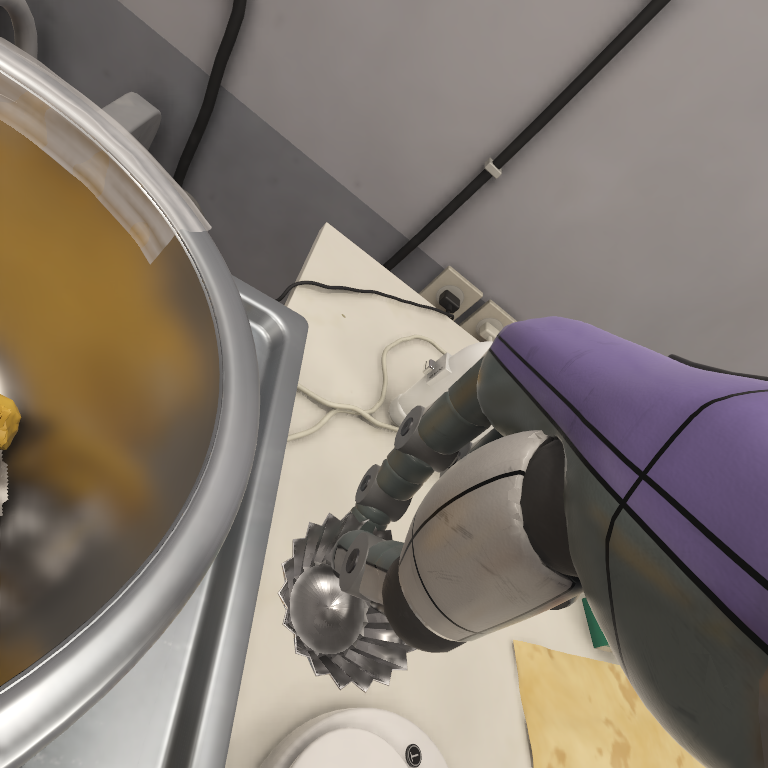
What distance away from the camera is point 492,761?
1.500 feet

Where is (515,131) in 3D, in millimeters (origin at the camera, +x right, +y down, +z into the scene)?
(190, -365, 803)

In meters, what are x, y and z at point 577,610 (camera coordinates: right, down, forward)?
(0.223, 0.261, 0.640)

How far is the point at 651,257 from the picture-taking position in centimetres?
90.4

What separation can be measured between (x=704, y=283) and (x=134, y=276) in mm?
919

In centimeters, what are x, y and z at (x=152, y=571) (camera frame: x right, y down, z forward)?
(-7.8, 6.3, 18.7)

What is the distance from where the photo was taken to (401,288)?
30.52 inches

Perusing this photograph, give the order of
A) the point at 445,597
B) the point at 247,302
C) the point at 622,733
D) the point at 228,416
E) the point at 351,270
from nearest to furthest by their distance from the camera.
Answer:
1. the point at 445,597
2. the point at 228,416
3. the point at 247,302
4. the point at 622,733
5. the point at 351,270

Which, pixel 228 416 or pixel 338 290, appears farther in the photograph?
pixel 338 290

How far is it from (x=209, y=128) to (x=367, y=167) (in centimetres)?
25.1

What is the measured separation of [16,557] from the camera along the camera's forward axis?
25.3 centimetres

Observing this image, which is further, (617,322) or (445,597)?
(617,322)

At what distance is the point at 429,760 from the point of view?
15.58 inches

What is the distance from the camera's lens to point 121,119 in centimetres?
72.9

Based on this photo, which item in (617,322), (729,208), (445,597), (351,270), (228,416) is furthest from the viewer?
(617,322)

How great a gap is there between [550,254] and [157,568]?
86.3cm

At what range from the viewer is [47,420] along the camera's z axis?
302 millimetres

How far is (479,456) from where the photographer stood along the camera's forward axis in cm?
9.8

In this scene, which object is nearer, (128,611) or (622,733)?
(128,611)

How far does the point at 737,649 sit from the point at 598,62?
2.731ft

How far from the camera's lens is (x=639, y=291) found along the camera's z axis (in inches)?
37.32

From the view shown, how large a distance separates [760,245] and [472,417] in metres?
0.937

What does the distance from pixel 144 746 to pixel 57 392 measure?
0.187 m
